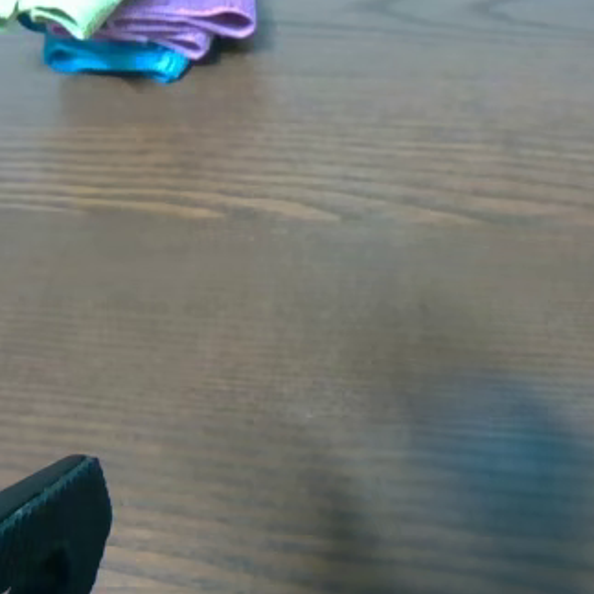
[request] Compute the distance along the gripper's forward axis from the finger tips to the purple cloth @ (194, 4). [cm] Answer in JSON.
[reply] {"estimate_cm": 34.8}
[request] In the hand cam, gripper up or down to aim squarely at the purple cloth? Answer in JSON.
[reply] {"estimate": "up"}
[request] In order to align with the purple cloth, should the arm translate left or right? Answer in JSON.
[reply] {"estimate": "left"}
